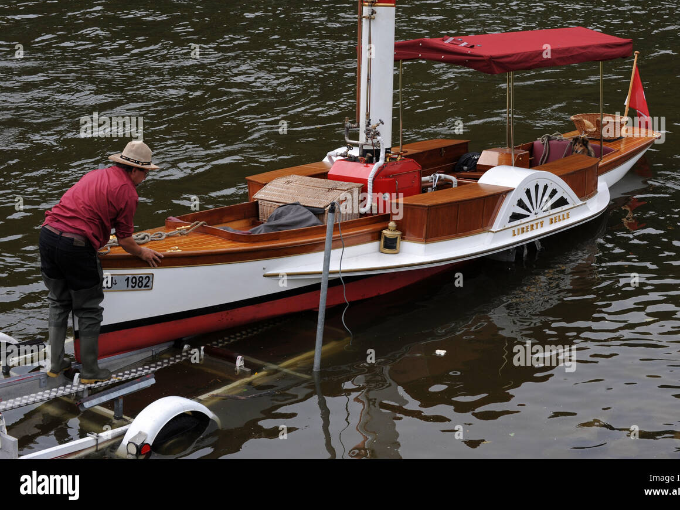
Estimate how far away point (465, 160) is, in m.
13.37
